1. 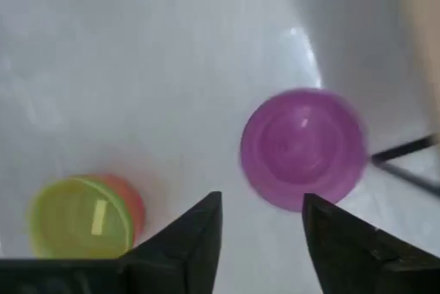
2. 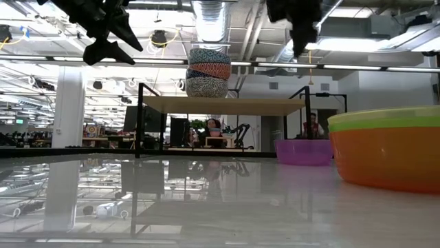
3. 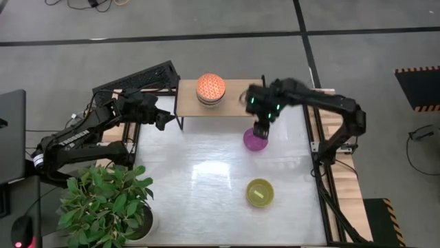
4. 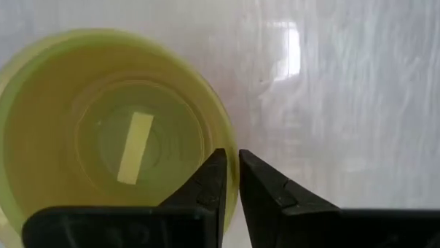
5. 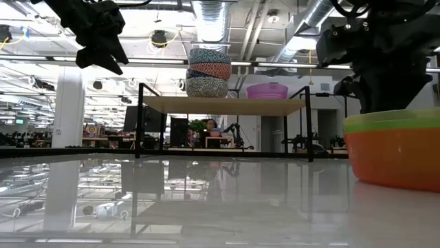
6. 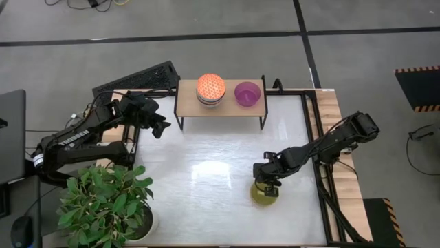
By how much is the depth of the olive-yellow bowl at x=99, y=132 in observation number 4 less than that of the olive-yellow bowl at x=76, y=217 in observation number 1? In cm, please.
19.1
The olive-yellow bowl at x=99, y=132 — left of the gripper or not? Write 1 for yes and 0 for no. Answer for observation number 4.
1
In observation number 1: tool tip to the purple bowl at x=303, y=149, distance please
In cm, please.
21.2
